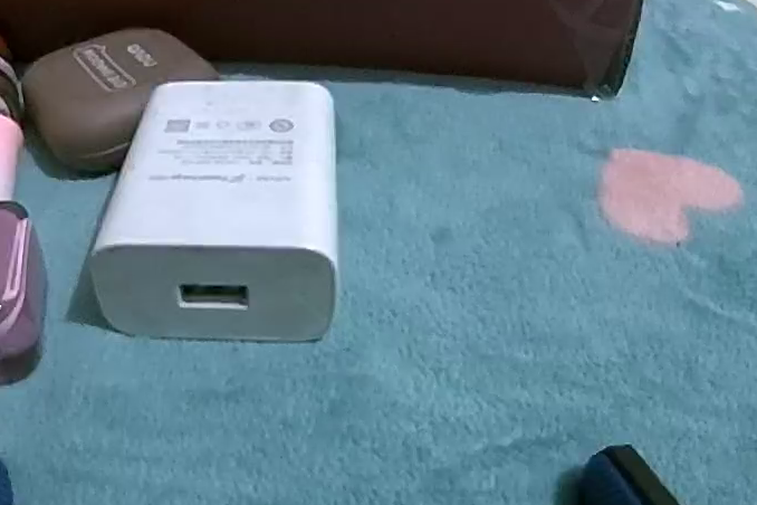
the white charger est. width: 4.4 cm
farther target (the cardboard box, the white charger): The cardboard box
